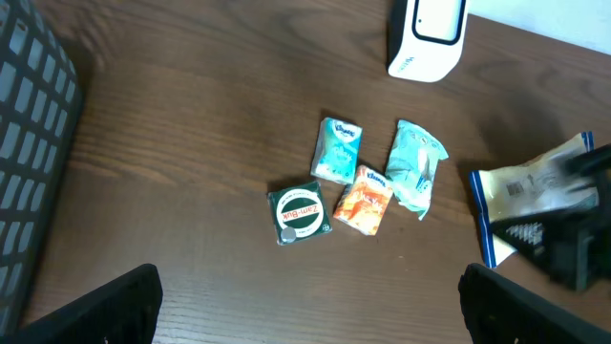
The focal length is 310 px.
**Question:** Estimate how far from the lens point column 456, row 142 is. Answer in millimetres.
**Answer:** approx. 459 mm

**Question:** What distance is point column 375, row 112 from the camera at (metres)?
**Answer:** approx. 0.438 m

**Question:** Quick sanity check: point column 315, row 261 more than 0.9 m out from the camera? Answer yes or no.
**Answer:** no

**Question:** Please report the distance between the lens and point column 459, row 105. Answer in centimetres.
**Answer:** approx. 47.3 cm

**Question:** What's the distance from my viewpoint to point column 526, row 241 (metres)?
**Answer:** approx. 0.339 m

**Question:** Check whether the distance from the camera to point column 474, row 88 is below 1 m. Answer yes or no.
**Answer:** yes

